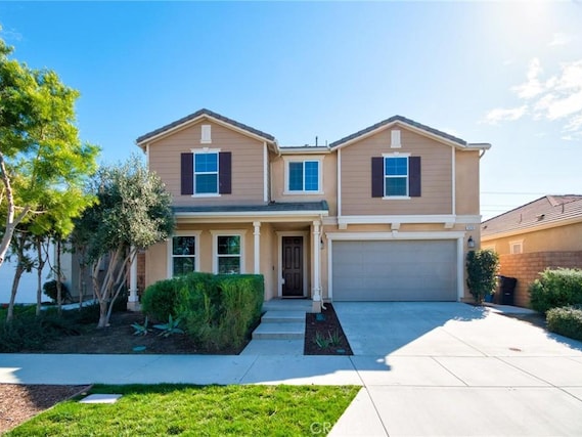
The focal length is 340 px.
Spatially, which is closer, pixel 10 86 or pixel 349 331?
pixel 10 86

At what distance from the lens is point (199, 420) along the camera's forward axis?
3.86 meters

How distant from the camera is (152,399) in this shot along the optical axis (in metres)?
4.42

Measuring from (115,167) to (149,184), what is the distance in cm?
96

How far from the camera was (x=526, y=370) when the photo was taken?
556 centimetres

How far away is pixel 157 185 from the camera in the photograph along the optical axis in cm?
974

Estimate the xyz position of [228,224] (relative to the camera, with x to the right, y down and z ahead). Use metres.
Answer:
(-2.12, 0.20, 11.62)

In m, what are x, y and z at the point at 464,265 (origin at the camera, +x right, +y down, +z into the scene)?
(6.30, 1.70, 12.36)

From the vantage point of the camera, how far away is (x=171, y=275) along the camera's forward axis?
11707 mm

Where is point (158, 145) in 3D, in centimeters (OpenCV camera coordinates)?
(-474, -259, 1220)

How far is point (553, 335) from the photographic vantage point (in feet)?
26.1

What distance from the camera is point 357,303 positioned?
39.7 feet

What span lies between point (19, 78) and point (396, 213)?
10.9 metres

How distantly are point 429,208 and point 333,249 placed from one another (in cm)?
374

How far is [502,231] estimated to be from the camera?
55.3ft

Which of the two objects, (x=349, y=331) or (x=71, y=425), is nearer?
(x=71, y=425)

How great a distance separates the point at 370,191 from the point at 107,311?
30.2 feet

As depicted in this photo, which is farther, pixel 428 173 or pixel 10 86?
pixel 428 173

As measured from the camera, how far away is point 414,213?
12386mm

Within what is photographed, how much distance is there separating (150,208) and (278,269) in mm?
5285

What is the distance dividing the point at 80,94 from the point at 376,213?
9791mm

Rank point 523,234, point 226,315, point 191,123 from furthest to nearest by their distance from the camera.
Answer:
point 523,234
point 191,123
point 226,315

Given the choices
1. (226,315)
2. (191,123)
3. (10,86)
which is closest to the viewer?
(10,86)
